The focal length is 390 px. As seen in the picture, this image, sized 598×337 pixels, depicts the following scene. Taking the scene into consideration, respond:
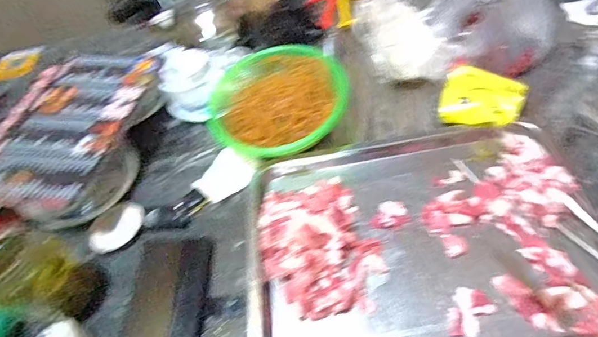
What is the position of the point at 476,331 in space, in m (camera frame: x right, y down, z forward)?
(0.175, 0.161, 0.369)

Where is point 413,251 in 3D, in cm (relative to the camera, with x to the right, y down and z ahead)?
(13.0, 9.4, 43.0)

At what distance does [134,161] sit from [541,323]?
0.54 meters

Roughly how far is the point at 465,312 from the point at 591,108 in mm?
378

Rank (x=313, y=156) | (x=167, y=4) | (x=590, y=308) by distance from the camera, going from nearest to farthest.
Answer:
(x=590, y=308) < (x=313, y=156) < (x=167, y=4)

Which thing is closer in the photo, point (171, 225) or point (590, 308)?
point (590, 308)

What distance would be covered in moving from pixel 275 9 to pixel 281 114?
256 millimetres

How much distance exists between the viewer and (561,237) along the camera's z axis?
41.2cm

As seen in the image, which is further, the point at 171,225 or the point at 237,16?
the point at 237,16

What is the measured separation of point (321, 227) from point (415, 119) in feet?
0.81

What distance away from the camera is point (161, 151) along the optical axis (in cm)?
59.6

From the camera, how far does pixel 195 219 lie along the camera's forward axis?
1.656 feet

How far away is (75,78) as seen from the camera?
0.61 meters

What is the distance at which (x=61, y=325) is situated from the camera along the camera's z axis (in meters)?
0.42

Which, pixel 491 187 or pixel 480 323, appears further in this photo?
pixel 491 187

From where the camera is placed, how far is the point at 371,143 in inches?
21.48

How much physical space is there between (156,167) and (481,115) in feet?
1.51

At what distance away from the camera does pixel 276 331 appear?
0.40 metres

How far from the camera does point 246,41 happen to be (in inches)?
27.48

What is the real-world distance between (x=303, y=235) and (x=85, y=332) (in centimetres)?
25.6

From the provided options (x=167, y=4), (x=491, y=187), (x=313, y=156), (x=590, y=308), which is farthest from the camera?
(x=167, y=4)

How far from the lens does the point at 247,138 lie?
1.714 ft

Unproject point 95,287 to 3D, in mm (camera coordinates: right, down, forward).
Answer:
(-229, 135, 458)
